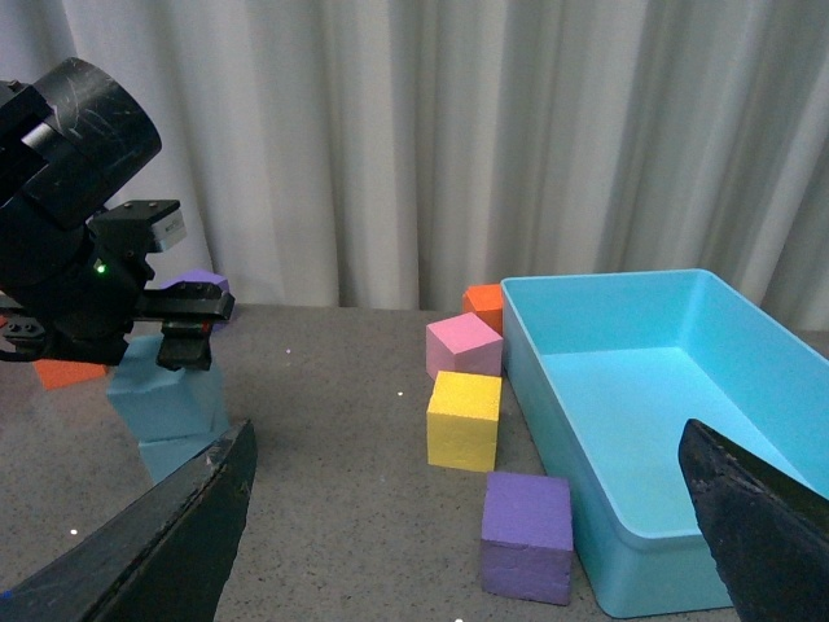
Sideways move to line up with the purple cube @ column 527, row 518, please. Around 7 centimeters right.
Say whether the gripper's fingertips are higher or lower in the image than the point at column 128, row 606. In the image, the gripper's fingertips appear higher than the point at column 128, row 606.
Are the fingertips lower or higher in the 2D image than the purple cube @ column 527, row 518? In the 2D image, the fingertips appear higher than the purple cube @ column 527, row 518.
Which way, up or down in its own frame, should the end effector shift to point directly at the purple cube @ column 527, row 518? Shift down.
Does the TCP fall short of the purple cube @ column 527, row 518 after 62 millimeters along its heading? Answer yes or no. yes
